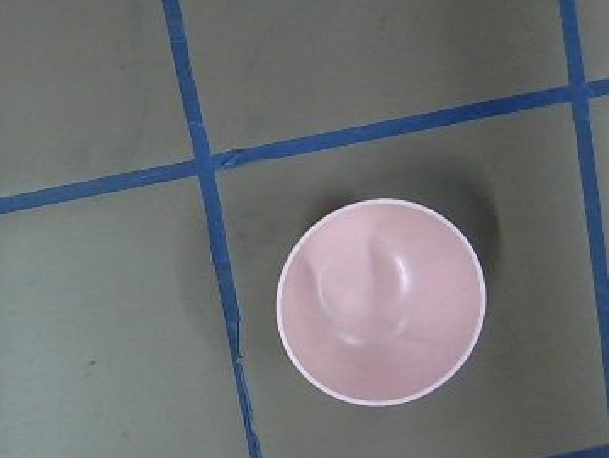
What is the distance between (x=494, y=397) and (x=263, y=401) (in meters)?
0.150

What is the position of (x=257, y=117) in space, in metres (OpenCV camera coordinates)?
(-0.029, -0.067, 0.476)

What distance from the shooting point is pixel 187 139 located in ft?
1.546

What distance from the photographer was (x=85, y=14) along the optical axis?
0.450 meters

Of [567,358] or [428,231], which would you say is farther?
[567,358]

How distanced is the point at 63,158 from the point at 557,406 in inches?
13.95

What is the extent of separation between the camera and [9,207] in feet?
1.507

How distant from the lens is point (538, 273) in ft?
1.710

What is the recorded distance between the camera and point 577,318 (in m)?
0.530

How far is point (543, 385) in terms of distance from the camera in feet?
1.752

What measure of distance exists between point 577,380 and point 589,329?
0.113 feet

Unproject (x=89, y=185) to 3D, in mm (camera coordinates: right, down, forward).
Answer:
(-130, -26, 465)

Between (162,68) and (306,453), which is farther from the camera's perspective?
(306,453)

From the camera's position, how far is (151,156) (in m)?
0.469

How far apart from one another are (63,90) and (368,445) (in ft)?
0.973

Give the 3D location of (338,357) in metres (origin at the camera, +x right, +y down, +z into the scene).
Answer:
(0.020, 0.078, 0.486)

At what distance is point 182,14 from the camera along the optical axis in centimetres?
45.9

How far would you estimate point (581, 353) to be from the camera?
0.534 meters

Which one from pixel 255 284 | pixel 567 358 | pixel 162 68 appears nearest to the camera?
pixel 162 68

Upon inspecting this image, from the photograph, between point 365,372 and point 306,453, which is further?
point 306,453

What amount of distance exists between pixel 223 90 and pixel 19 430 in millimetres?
248

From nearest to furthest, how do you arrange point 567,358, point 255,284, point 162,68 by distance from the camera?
point 162,68
point 255,284
point 567,358

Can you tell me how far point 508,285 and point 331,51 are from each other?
0.186 metres
